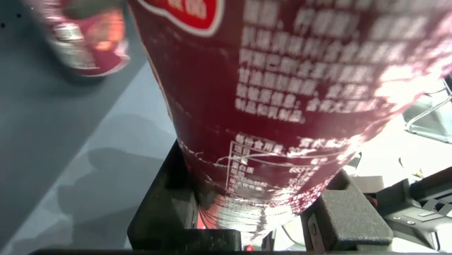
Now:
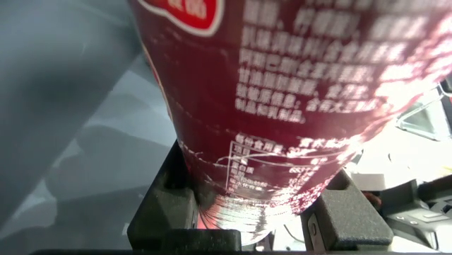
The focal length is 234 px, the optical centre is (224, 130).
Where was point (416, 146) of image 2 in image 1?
[428, 149]
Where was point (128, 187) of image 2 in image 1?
[132, 200]
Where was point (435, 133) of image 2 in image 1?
[447, 136]
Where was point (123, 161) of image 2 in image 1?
[127, 177]
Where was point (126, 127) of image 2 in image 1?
[130, 146]
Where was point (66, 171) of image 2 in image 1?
[76, 188]
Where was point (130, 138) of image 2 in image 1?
[133, 156]
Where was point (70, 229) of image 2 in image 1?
[81, 240]
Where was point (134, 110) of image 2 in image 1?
[137, 130]
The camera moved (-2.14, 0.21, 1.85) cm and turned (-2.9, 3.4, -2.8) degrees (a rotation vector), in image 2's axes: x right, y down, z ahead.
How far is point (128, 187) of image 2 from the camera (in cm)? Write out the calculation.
In image 1: (132, 200)
Lens distortion: small
Corrected for the turn = (132, 200) rotated by (2.9, -3.4, 2.8) degrees = (114, 184)
Parallax in x = 114 − 128 = -14 px
Pixels from centre = 114 − 224 = -110 px
Depth = (focal length × move right − pixels from centre × move ahead) / parallax = (234 × (-2.14) − (-110) × 1.85) / (-14) = (-500.76 − (-203.5)) / (-14) = -297.26 / (-14) = 21.2 cm
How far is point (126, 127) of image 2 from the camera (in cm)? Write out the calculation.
In image 1: (130, 146)
Lens distortion: small
Corrected for the turn = (130, 146) rotated by (2.9, -3.4, 2.8) degrees = (113, 129)
Parallax in x = 113 − 126 = -13 px
Pixels from centre = 113 − 224 = -111 px
Depth = (focal length × move right − pixels from centre × move ahead) / parallax = (234 × (-2.14) − (-111) × 1.85) / (-13) = (-500.76 − (-205.35)) / (-13) = -295.41 / (-13) = 22.7 cm
